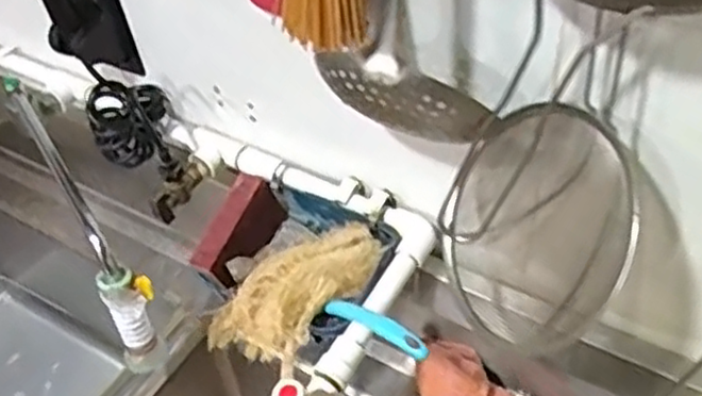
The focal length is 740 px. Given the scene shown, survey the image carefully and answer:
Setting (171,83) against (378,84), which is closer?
(378,84)

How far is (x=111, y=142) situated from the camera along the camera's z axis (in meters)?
0.785

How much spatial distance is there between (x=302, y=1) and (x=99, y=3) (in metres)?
0.350

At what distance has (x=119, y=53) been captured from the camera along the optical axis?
0.793 m

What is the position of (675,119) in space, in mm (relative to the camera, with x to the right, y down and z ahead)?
(217, -52, 495)

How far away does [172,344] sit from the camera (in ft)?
2.712

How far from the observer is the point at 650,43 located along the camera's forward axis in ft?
1.521

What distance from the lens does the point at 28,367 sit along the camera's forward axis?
110.0 cm

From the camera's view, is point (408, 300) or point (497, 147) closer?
point (497, 147)

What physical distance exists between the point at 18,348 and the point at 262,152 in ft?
1.958

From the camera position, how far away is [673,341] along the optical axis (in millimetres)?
621

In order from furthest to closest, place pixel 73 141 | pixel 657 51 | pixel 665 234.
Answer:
pixel 73 141
pixel 665 234
pixel 657 51

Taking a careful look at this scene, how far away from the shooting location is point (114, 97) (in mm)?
769

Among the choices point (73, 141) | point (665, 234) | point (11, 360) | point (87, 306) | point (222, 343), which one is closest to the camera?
point (665, 234)

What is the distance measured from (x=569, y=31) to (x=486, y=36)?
0.060 metres

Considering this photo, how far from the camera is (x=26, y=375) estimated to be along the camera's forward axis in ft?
3.582

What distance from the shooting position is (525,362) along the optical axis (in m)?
0.733

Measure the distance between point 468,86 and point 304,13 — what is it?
0.476 feet

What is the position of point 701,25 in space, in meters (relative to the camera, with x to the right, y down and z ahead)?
(0.205, -0.101, 0.434)

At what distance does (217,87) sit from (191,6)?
0.320 ft

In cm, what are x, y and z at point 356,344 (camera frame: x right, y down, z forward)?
(0.5, 12.0, 61.0)

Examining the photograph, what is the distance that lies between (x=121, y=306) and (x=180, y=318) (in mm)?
187

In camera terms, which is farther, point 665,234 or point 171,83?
point 171,83
